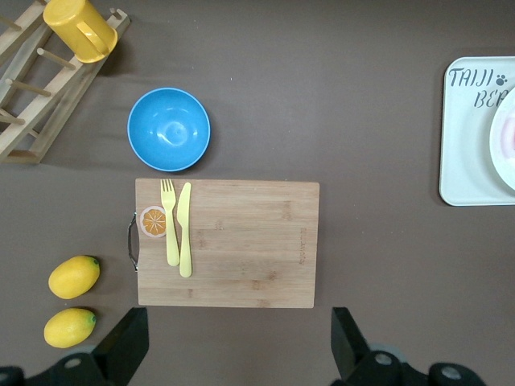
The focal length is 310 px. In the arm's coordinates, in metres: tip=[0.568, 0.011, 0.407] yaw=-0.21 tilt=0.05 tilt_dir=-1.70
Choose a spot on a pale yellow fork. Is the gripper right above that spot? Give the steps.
Pale yellow fork: pixel (169, 200)
Spot straight below the gripper: (253, 199)
Error right in the picture: about -0.149 m
Error up in the picture: about 0.001 m
Picture right, in the arm's axes = (cos(yaw), sin(yaw)) = (cos(-0.21), sin(-0.21)) = (0.978, -0.208)
Picture up, in the arm's axes = (-sin(yaw), cos(yaw)) = (0.208, 0.978)
Move = error right * picture right + error up * picture up = -0.149 * (0.978, -0.208) + 0.001 * (0.208, 0.978) = (-0.146, 0.032) m
Goal = tip + move = (0.568, 0.011) + (-0.146, 0.032) = (0.422, 0.043) m
Length of the move = sqrt((-0.146)^2 + 0.032^2) = 0.149 m
Lined up (within 0.02 m)? 0.149 >= 0.02, so no
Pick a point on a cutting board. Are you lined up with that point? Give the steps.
Cutting board: pixel (254, 228)
Spot straight below the gripper: (253, 199)
Error right in the picture: about 0.001 m
Error up in the picture: about -0.054 m
Picture right, in the arm's axes = (cos(yaw), sin(yaw)) = (cos(-0.21), sin(-0.21)) = (0.978, -0.208)
Picture up, in the arm's axes = (-sin(yaw), cos(yaw)) = (0.208, 0.978)
Move = error right * picture right + error up * picture up = 0.001 * (0.978, -0.208) + (-0.054) * (0.208, 0.978) = (-0.010, -0.053) m
Goal = tip + move = (0.568, 0.011) + (-0.010, -0.053) = (0.558, -0.042) m
Length of the move = sqrt((-0.010)^2 + (-0.053)^2) = 0.054 m
Lined up (within 0.02 m)? 0.054 >= 0.02, so no
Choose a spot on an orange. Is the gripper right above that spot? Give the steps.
Orange: pixel (153, 219)
Spot straight below the gripper: (253, 199)
Error right in the picture: about -0.181 m
Error up in the picture: about -0.032 m
Picture right, in the arm's axes = (cos(yaw), sin(yaw)) = (cos(-0.21), sin(-0.21)) = (0.978, -0.208)
Picture up, in the arm's axes = (-sin(yaw), cos(yaw)) = (0.208, 0.978)
Move = error right * picture right + error up * picture up = -0.181 * (0.978, -0.208) + (-0.032) * (0.208, 0.978) = (-0.184, 0.006) m
Goal = tip + move = (0.568, 0.011) + (-0.184, 0.006) = (0.384, 0.017) m
Length of the move = sqrt((-0.184)^2 + 0.006^2) = 0.184 m
Lined up (within 0.02 m)? 0.184 >= 0.02, so no
